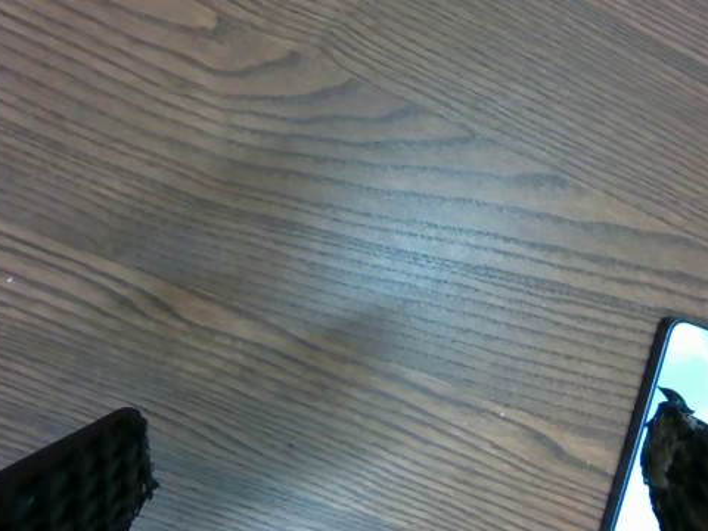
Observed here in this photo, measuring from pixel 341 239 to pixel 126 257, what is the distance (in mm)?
96

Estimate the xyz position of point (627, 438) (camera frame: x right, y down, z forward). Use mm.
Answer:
(144, 91, 242)

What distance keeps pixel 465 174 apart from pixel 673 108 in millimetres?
125

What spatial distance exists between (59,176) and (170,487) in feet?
0.481

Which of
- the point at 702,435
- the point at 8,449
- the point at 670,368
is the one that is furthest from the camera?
the point at 670,368

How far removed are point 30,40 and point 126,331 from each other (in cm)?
13.3

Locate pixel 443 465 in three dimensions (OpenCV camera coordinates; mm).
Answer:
(44, 98, 232)

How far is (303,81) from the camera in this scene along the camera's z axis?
0.746 ft

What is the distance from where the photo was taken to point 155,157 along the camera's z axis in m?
0.220

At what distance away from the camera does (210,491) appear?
0.725 ft

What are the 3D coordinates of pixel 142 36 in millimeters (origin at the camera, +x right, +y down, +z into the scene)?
(-95, -103, 220)

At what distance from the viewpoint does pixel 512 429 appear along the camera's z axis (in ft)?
0.774

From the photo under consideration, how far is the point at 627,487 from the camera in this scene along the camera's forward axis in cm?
23.6

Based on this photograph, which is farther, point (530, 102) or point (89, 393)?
point (530, 102)

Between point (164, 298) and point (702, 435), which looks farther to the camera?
point (164, 298)

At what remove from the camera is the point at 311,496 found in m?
0.225

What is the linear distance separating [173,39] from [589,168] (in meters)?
0.212

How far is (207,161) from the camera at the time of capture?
22.3 centimetres

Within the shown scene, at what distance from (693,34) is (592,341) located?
0.178 metres

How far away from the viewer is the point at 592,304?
241 millimetres

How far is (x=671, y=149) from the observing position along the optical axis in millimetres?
247

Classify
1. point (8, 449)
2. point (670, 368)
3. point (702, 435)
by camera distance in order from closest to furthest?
point (702, 435) < point (8, 449) < point (670, 368)
